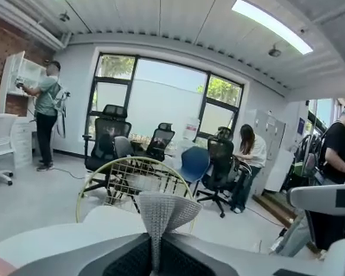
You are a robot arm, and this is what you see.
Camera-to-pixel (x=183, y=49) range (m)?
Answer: 2.61
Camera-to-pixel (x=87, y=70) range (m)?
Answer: 2.47
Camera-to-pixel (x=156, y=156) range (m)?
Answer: 2.34
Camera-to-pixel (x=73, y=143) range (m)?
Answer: 2.48
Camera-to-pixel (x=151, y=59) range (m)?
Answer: 2.89
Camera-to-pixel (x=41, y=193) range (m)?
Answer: 0.97
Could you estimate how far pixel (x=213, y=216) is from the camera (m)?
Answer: 1.52
